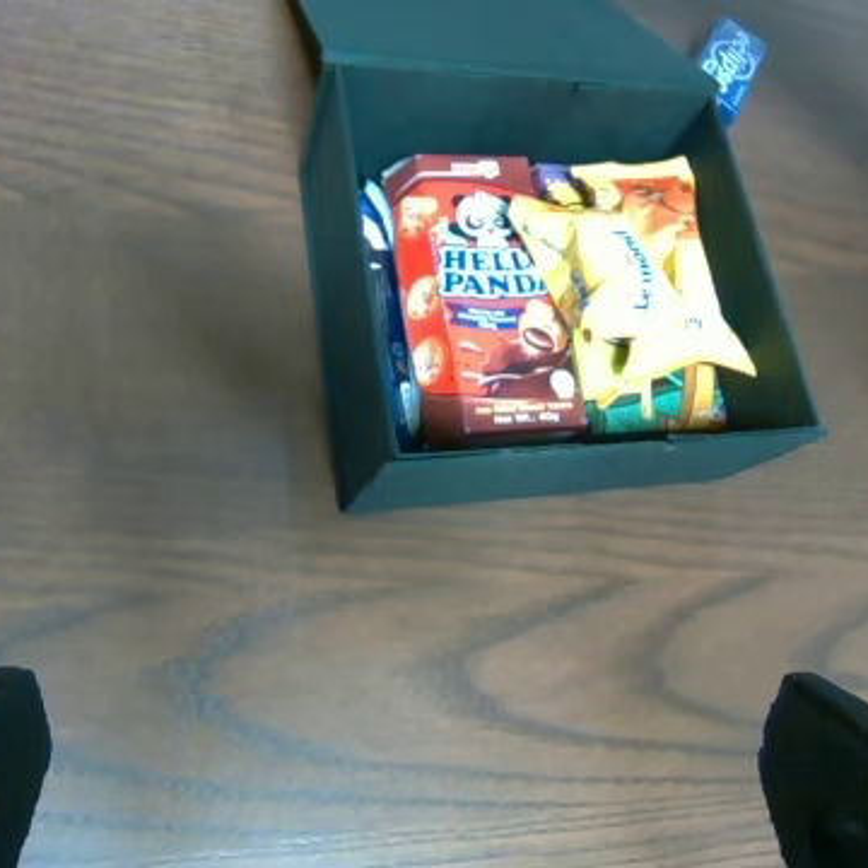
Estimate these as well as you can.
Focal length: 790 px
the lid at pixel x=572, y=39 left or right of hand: Right.
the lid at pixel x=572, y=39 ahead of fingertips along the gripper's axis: 37.6 cm.
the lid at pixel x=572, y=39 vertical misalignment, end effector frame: 7.9 cm up.
